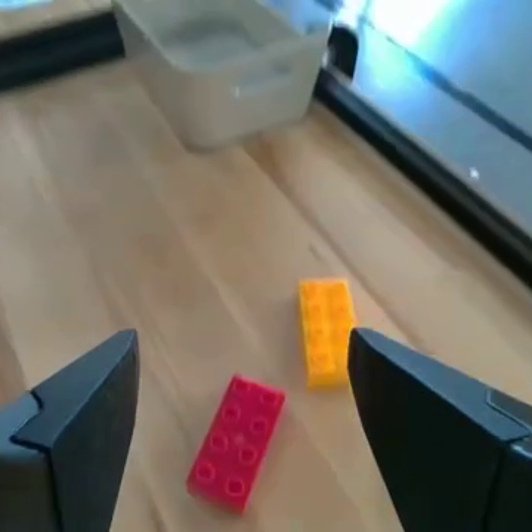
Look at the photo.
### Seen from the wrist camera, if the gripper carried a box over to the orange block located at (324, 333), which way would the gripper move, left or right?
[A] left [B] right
B

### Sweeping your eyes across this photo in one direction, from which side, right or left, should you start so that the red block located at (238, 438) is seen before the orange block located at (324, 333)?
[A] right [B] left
B

